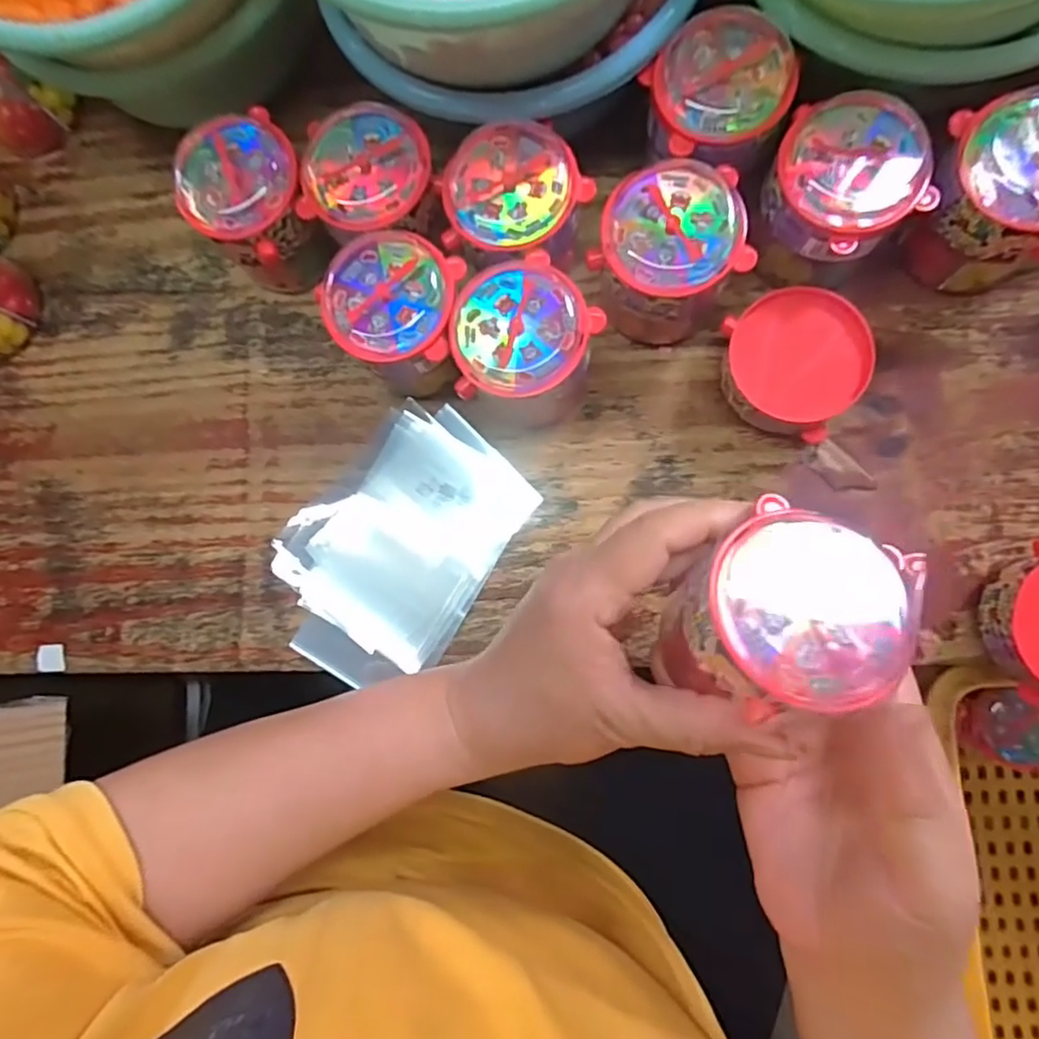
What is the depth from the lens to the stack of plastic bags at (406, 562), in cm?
35.4
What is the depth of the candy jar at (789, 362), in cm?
32.0
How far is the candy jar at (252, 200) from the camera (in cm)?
34.9
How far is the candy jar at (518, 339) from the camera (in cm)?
32.3
